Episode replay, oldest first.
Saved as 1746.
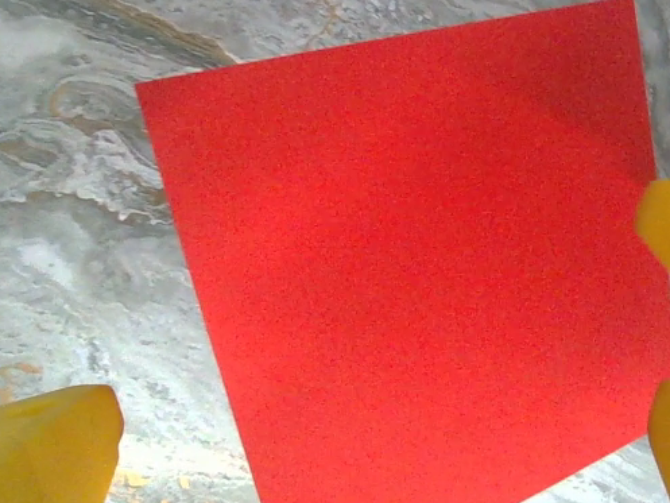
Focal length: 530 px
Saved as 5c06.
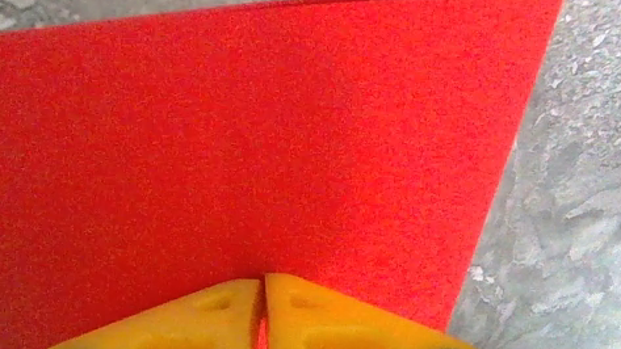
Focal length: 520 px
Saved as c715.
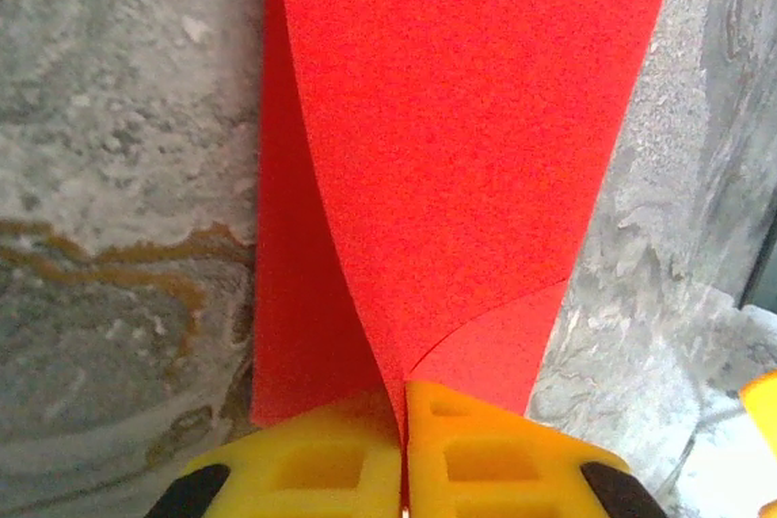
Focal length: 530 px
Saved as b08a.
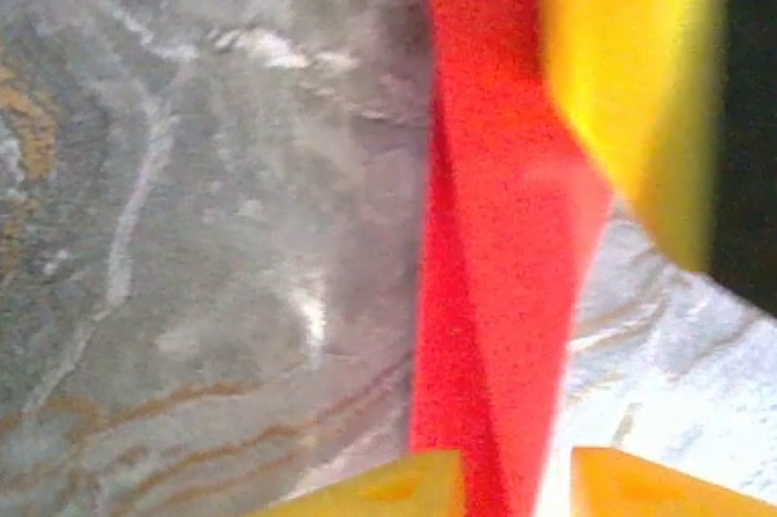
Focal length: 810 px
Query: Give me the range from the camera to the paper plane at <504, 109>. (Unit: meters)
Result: 0.109 meters.
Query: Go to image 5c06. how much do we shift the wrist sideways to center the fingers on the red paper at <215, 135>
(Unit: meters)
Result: Left by 0.005 meters.
